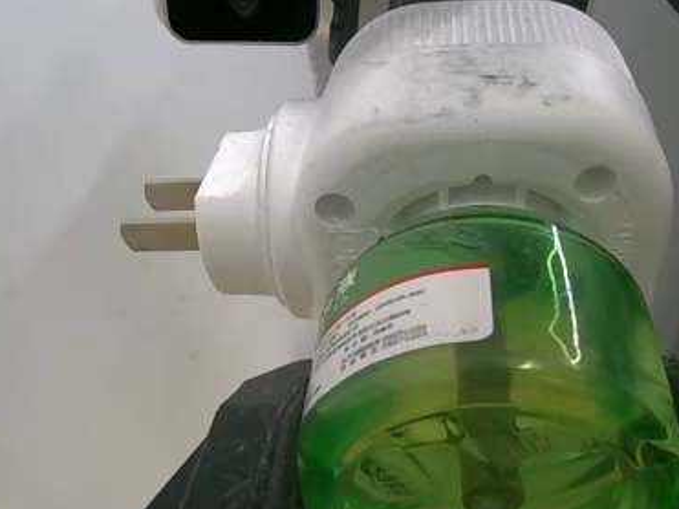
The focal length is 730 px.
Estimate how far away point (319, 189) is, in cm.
9.3
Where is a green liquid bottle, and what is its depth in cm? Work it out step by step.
Location: (495, 447)
Opposite edges: (308, 399), (670, 399)
Apparent span = 670 - 308 = 362 px
True span ≈ 3.6 cm
Distance from the camera = focal length · true span / apparent span = 730 · 3.6 / 362 = 7.3 cm
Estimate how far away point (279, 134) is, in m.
0.11
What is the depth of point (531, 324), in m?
0.07
